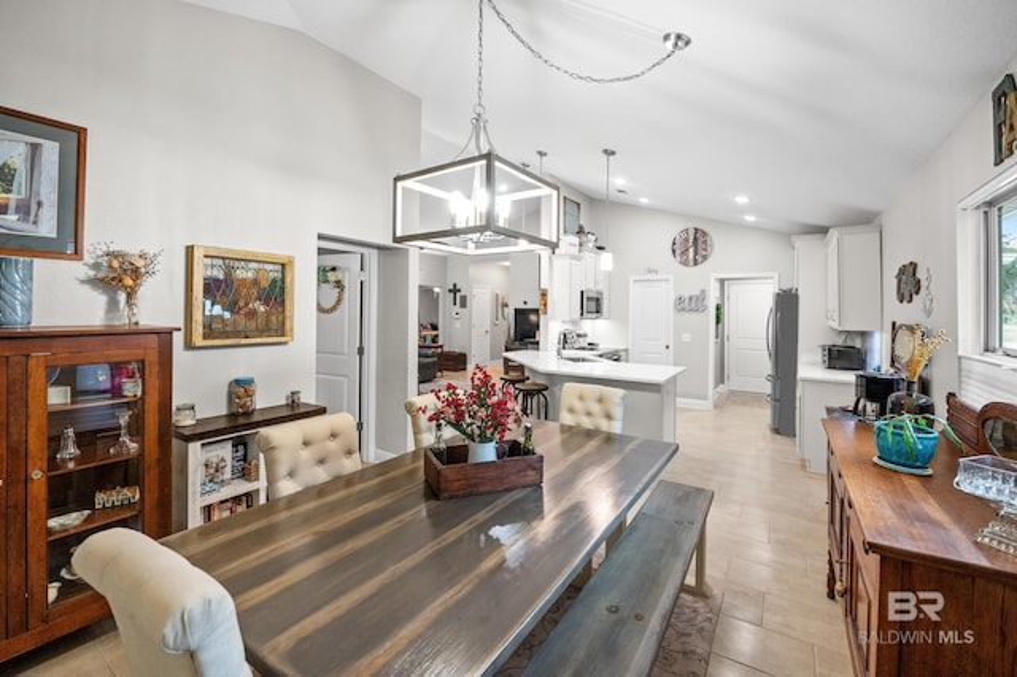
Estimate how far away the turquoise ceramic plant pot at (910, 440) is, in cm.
165.4
